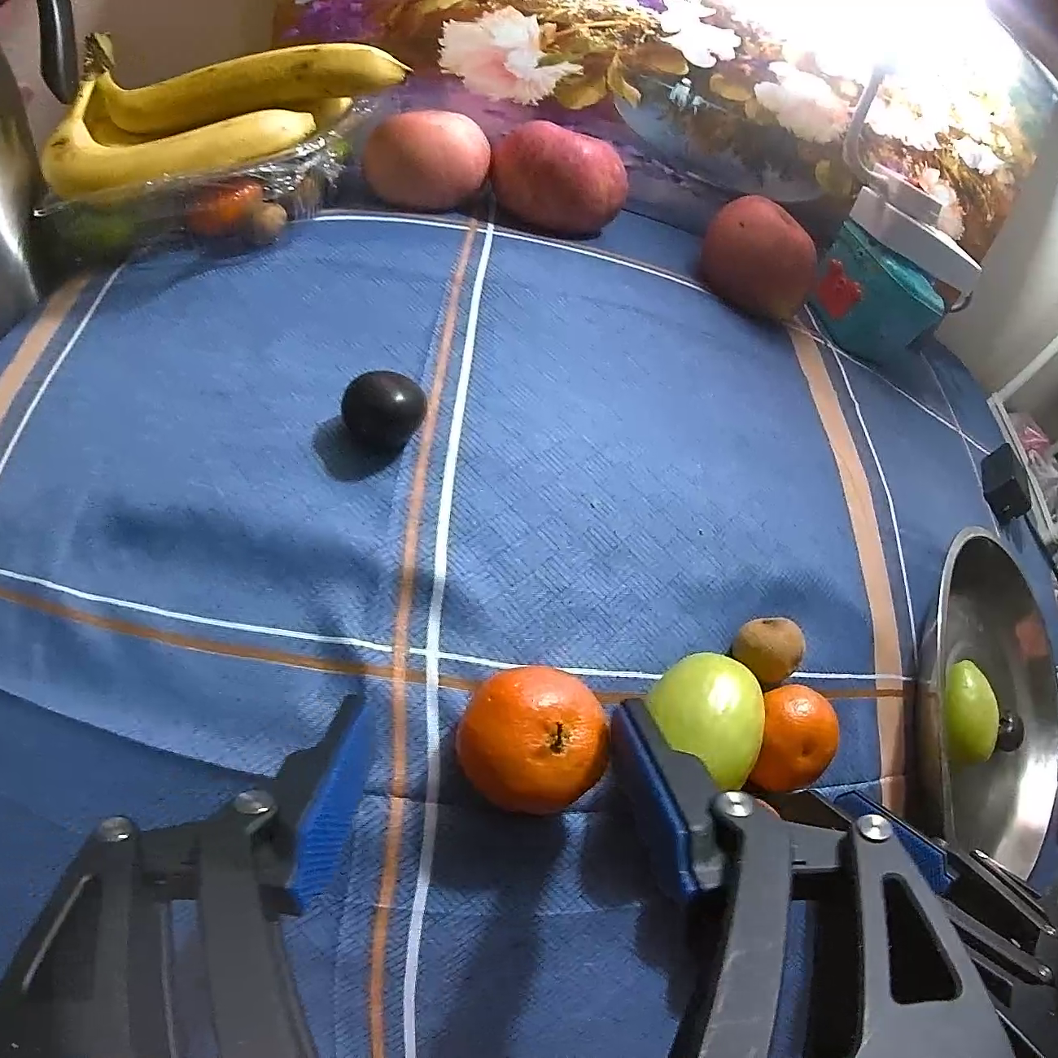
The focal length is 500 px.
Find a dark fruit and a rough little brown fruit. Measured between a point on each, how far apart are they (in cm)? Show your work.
Dark fruit: pixel (382, 405), depth: about 15.3 cm
Rough little brown fruit: pixel (767, 644), depth: about 14.9 cm
Offset across the image: about 15.0 cm
Depth offset = 15.3 - 14.9 = 0.4 cm
Straight-line distance = sqrt(offset across the image^2 + depth offset^2) = sqrt(15.0^2 + 0.4^2) = 15.0 cm
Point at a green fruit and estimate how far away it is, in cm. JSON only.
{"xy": [708, 706], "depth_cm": 12.0}
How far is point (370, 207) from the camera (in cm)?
22.0
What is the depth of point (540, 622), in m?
0.155
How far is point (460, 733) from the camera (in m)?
0.122
